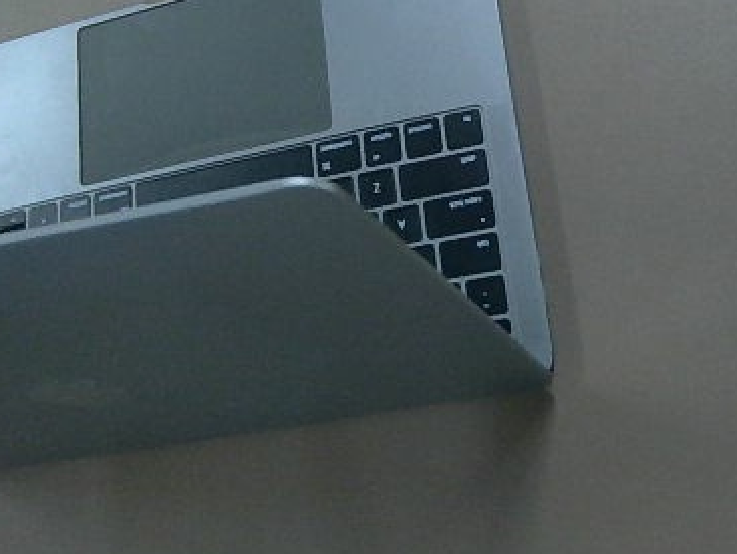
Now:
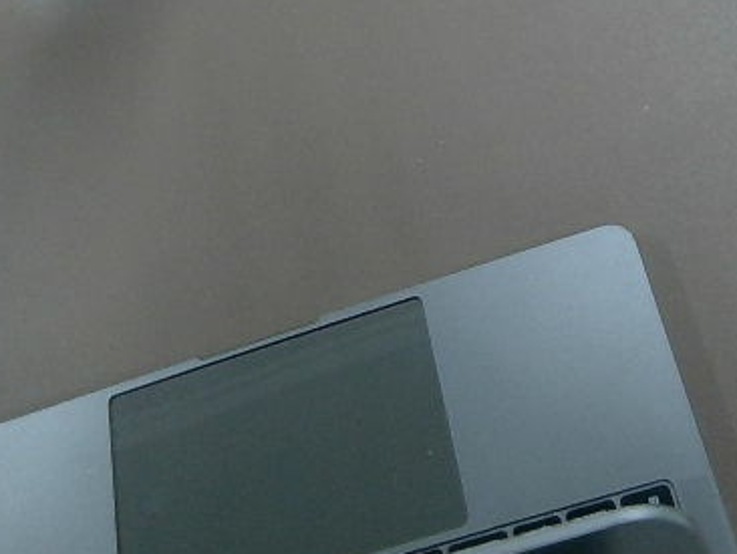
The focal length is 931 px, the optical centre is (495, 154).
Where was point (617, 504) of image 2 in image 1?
[440, 120]
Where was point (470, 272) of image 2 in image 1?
out of view
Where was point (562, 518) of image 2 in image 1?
[400, 128]
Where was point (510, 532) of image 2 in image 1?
[361, 136]
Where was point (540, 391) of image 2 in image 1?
[397, 38]
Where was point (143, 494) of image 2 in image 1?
[100, 99]
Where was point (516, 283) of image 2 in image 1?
out of view
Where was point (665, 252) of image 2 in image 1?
out of view
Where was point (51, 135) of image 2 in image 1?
out of view
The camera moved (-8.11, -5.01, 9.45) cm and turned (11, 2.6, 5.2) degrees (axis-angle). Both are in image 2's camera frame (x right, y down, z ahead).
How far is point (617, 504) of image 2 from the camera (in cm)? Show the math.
Match in image 1: (440, 120)
Lens distortion: small
With the camera's turn undone = (440, 120) rotated by (-11, -2.6, -5.2) degrees = (402, 307)
Parallax in x = 402 − 617 = -215 px
Pixels from centre = 402 − 495 = -93 px
Depth = (focal length × move right − pixels from centre × move ahead) / parallax = (931 × (-8.11) − (-93) × 9.45) / (-215) = (-7550.41 − (-878.85)) / (-215) = -6671.56 / (-215) = 31.0 cm
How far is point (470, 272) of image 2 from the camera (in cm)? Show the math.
Match in image 1: out of view, so can't triangulate
Depth ≈ 35.5 cm
